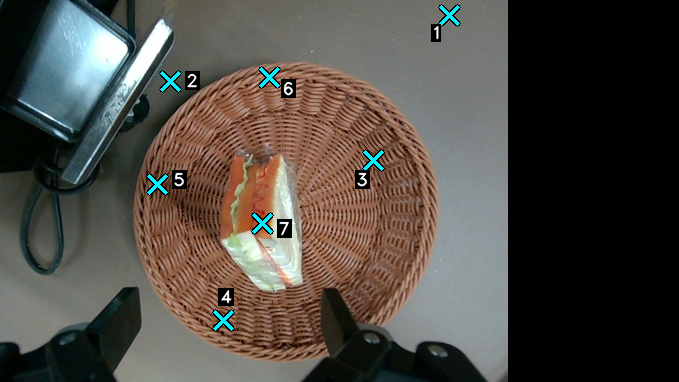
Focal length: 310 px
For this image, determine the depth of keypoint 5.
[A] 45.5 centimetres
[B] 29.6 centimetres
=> B
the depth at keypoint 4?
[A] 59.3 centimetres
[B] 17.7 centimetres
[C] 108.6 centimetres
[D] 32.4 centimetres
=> D
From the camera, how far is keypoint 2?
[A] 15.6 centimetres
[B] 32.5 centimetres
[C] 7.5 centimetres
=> B
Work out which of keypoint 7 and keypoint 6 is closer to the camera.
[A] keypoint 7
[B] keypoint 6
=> A
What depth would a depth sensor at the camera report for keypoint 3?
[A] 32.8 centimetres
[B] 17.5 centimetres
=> A
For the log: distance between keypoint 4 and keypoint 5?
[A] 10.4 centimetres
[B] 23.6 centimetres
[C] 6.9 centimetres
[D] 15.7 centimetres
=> D
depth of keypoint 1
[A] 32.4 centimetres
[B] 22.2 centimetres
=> A
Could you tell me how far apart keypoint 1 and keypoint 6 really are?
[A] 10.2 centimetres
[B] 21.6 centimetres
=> B
